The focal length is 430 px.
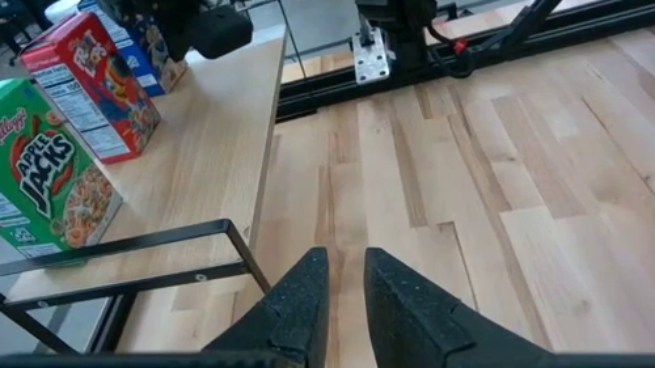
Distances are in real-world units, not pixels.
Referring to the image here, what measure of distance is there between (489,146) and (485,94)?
0.11m

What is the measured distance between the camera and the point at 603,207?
0.40 meters

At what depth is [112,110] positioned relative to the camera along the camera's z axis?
37.9 cm

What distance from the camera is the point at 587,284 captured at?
0.35 meters

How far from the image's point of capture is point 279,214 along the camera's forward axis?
20.17 inches

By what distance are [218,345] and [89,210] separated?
0.31 metres

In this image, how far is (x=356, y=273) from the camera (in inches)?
16.48

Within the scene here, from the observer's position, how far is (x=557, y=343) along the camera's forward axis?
32.3 centimetres

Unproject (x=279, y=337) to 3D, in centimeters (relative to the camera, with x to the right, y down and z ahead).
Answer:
(-0.7, 2.2, 6.1)

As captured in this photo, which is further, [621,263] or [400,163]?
[400,163]

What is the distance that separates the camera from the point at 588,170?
1.430 ft

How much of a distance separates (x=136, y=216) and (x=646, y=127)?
20.12 inches

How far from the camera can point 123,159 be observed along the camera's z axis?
40.6 centimetres

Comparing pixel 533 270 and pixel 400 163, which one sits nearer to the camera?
pixel 533 270

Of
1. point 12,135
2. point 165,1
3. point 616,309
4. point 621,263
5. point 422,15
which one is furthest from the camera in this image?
point 422,15

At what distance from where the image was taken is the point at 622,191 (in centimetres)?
40.7

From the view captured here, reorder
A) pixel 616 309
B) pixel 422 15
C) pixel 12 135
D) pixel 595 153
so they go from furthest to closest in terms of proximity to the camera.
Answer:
pixel 422 15 > pixel 595 153 > pixel 616 309 > pixel 12 135

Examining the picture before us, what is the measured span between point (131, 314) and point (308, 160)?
286mm

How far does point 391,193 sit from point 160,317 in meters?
0.29

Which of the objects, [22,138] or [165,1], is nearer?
[22,138]

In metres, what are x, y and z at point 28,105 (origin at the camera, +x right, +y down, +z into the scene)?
(-0.206, -0.054, 0.280)

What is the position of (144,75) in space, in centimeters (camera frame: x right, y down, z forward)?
(-21.1, -12.5, 47.9)

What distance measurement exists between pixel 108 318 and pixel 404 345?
17.84 inches
